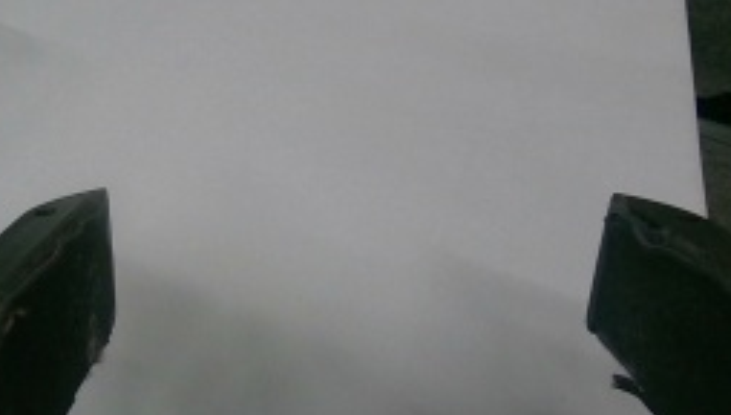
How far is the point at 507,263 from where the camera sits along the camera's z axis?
0.499ft

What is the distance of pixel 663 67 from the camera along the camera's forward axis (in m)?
0.214

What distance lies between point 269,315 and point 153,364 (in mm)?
26

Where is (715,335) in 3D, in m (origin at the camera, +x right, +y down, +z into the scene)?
(0.039, 0.015, 0.076)

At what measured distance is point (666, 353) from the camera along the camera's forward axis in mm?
84

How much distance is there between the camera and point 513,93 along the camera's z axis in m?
0.194

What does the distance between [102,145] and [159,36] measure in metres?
0.049

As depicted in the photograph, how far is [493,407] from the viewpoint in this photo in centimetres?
12.8

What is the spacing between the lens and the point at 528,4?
22.9cm

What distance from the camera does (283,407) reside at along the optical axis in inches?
4.72

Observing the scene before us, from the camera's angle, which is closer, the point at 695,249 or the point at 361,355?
the point at 695,249

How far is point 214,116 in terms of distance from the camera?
0.551 feet

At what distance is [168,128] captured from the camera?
0.162 m

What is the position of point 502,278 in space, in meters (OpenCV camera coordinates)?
(0.031, 0.016, 0.149)

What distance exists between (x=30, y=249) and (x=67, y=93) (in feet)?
0.355

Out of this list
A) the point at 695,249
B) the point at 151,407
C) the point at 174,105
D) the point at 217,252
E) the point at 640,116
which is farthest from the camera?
the point at 640,116

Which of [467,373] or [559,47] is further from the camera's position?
[559,47]

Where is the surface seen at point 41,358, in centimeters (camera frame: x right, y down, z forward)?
(-3.8, 1.8, 6.9)

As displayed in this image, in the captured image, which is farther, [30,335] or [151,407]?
[151,407]

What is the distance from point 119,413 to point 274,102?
9.5cm

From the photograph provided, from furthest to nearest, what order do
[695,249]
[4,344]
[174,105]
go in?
[174,105] > [695,249] > [4,344]

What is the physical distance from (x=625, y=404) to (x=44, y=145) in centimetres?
14.6

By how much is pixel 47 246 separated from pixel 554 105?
0.157 meters
